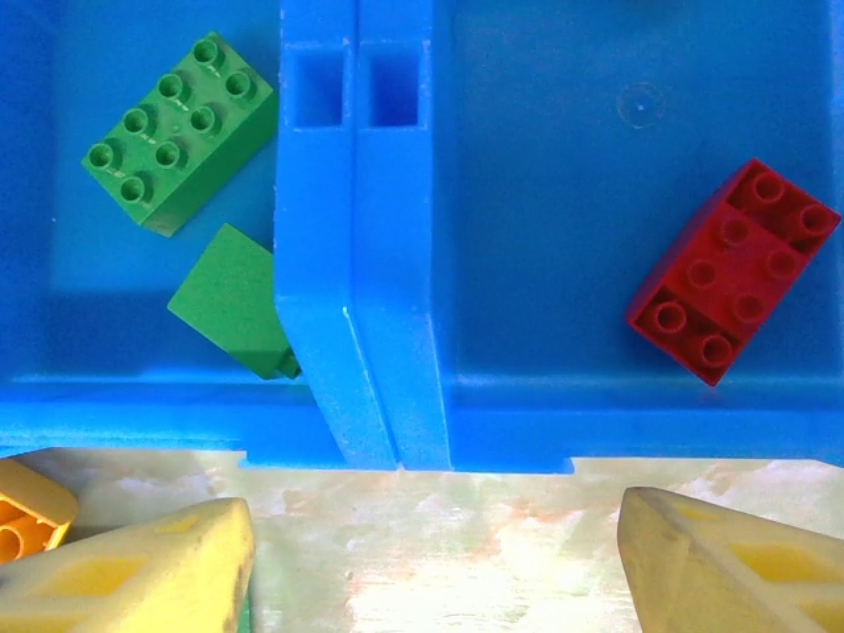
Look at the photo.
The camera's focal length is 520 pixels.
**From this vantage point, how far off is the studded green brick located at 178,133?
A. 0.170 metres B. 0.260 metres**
A.

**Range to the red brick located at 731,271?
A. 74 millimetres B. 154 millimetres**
B.

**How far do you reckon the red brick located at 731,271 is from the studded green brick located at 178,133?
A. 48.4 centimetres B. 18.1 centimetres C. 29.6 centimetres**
B.

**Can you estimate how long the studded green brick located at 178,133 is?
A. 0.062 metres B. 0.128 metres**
A.

